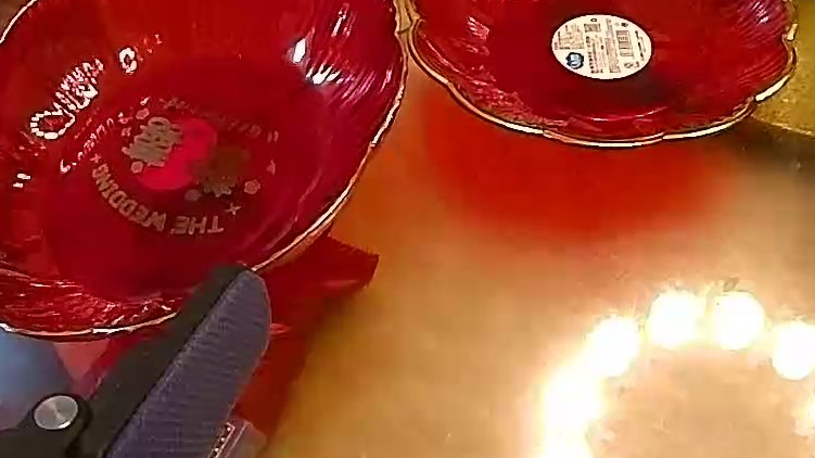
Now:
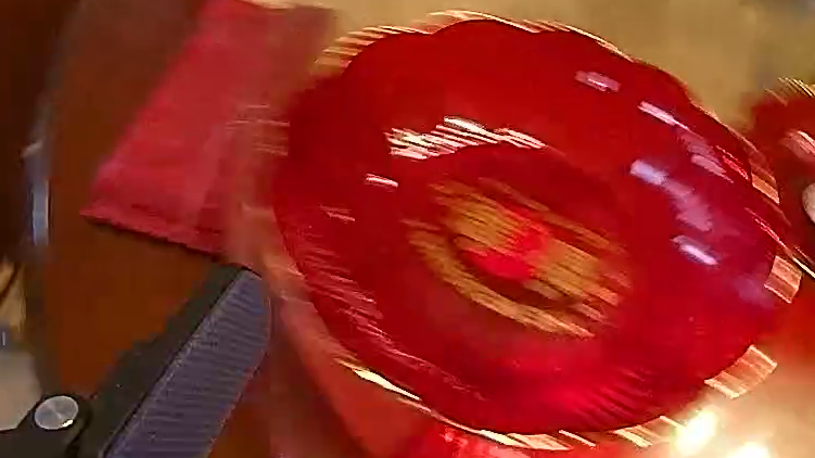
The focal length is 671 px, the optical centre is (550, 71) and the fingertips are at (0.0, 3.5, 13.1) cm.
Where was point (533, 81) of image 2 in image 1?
out of view
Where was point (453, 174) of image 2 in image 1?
[118, 104]
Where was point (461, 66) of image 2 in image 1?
out of view
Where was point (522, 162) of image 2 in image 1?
[181, 73]
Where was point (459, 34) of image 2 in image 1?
out of view
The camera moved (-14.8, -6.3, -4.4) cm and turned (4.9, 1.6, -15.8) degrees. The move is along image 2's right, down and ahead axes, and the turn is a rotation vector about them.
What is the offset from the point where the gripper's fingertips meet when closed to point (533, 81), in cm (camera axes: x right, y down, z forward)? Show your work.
Match in image 1: out of view, so can't triangulate
Depth by eye ≈ 30.9 cm
Right of the camera = (x - centre x) × depth / focal length = (533 - 550) × 30.9 / 671 = -0.8 cm
Down from the camera = (y - centre y) × depth / focal length = (81 - 71) × 30.9 / 671 = 0.5 cm
From the fingertips = (right, down, depth) - fingertips = (-0.8, 0.5, 30.9) - (0.0, 3.5, 13.1) = (-0.8, -3.0, 17.8) cm
If I closed now, would that point be between the fingertips? no
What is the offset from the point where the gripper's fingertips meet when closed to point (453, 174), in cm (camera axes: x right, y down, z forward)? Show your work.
Match in image 1: (118, 104)
Lens distortion: too large to triangulate
Depth by eye ≈ 28.4 cm
Right of the camera = (x - centre x) × depth / focal length = (453 - 550) × 28.4 / 671 = -4.1 cm
Down from the camera = (y - centre y) × depth / focal length = (174 - 71) × 28.4 / 671 = 4.4 cm
From the fingertips = (right, down, depth) - fingertips = (-4.1, 4.4, 28.4) - (0.0, 3.5, 13.1) = (-4.1, 0.9, 15.3) cm
If I closed now, would that point be between the fingertips? no
